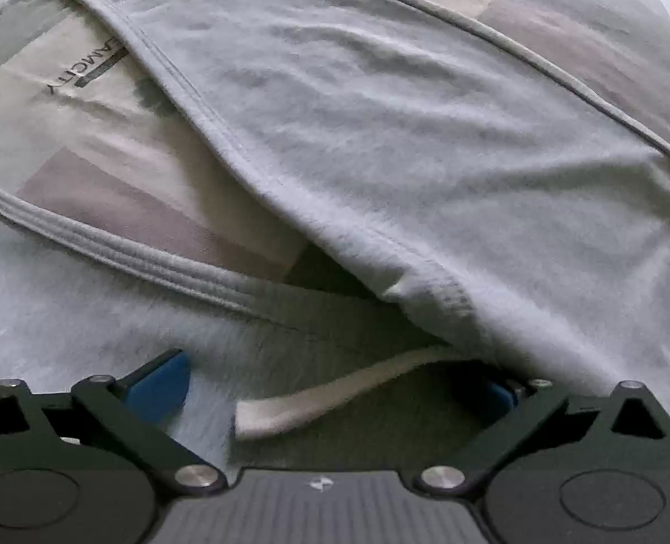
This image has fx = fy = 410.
Along the camera's viewing axis, the spot at pixel (x=1, y=109) is 23.7 centimetres out.
Along the camera's viewing axis, the spot at pixel (x=63, y=273) is 17.5 centimetres out.
Along the camera's viewing axis, the spot at pixel (x=500, y=452) is 6.5 centimetres out.
Along the camera's viewing axis, the spot at pixel (x=87, y=161) is 20.8 centimetres out.
